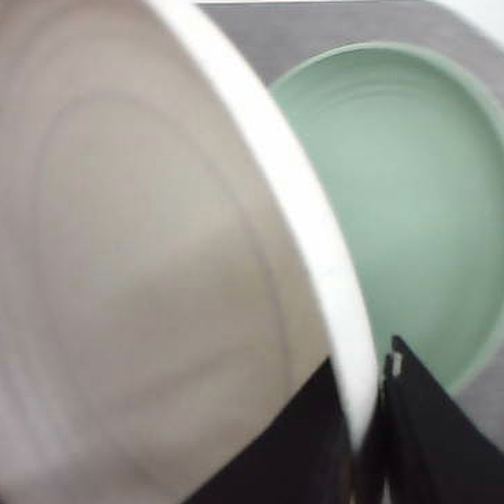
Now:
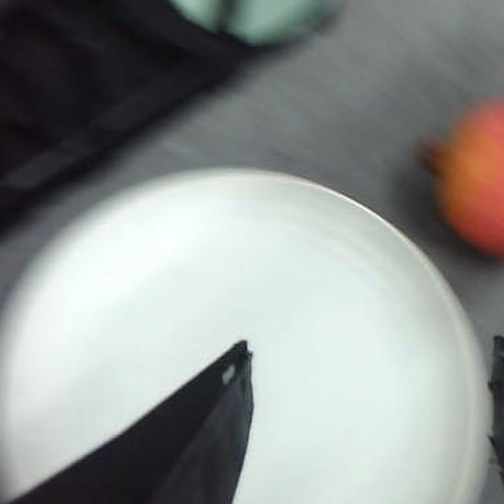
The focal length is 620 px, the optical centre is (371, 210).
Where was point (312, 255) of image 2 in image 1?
out of view
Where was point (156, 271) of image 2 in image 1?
out of view
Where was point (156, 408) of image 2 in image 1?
on the gripper
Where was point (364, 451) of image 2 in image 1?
out of view
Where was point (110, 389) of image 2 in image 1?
out of view
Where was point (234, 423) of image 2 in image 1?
on the gripper
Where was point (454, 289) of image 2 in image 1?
out of view
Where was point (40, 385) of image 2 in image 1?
out of view
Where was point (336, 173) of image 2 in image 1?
out of view
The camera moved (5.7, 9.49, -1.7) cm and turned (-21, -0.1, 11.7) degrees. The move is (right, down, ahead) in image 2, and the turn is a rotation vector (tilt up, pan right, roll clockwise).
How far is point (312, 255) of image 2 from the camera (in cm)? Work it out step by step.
In image 1: out of view, so can't triangulate
Depth by eye: about 32.4 cm
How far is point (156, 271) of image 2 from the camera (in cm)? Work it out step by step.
In image 1: out of view, so can't triangulate
Depth by eye: about 30.7 cm
